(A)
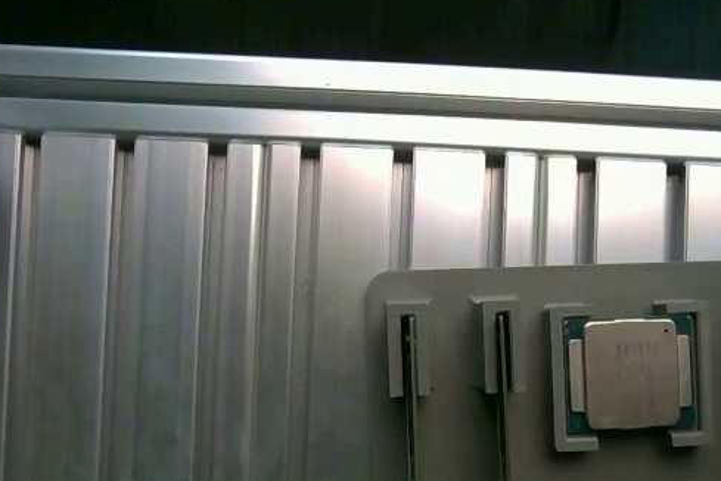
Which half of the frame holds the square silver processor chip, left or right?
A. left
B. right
B
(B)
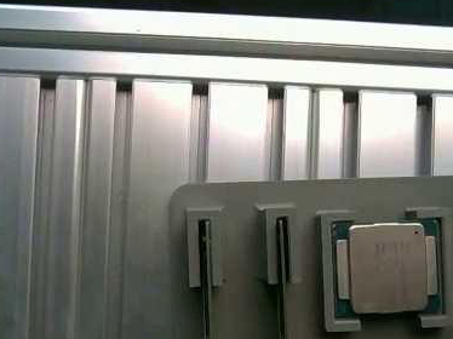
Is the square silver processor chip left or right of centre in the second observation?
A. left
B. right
B
